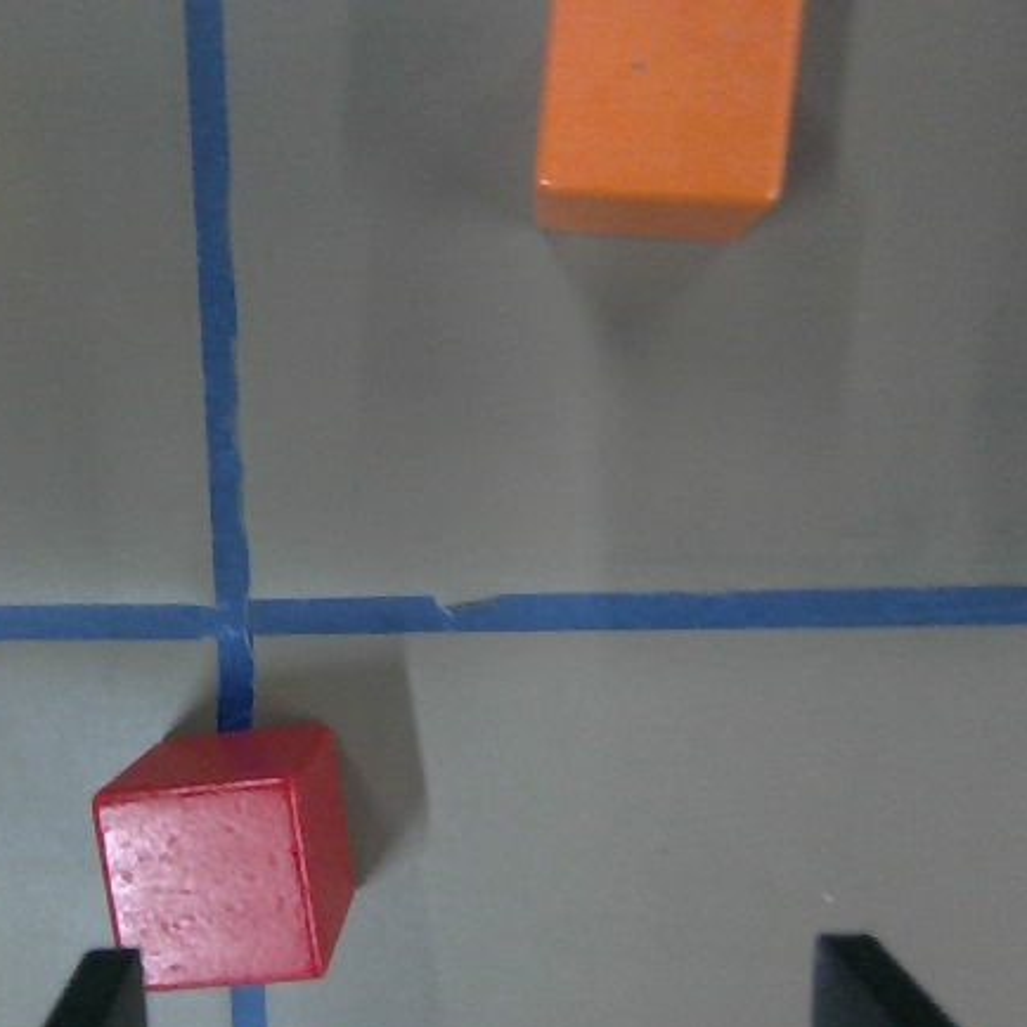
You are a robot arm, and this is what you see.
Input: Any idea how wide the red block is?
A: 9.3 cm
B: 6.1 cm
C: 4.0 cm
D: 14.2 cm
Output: B
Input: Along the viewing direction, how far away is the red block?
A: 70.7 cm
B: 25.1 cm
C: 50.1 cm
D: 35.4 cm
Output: B
